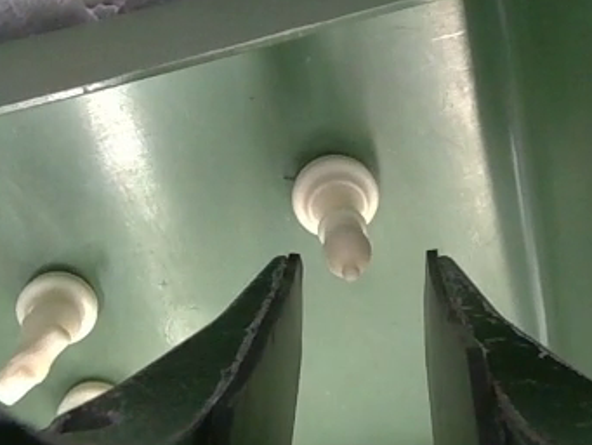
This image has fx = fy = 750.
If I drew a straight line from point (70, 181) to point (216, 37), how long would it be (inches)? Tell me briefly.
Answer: Around 3 inches, point to point.
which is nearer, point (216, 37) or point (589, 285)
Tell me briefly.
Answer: Point (216, 37) is the nearer one.
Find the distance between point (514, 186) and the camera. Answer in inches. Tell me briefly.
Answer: Depth: 7 inches.
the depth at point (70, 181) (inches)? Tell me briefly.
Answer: I'd estimate 7 inches.
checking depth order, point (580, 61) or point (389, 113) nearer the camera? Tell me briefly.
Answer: Point (580, 61) is closer to the camera.
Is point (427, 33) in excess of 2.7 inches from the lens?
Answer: Yes.
